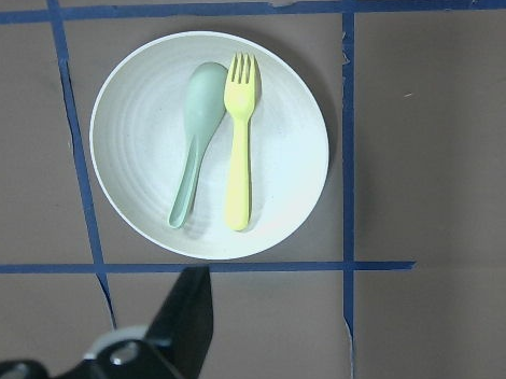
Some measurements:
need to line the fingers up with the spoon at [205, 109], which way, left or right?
left
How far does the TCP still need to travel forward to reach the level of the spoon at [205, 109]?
0.262 meters
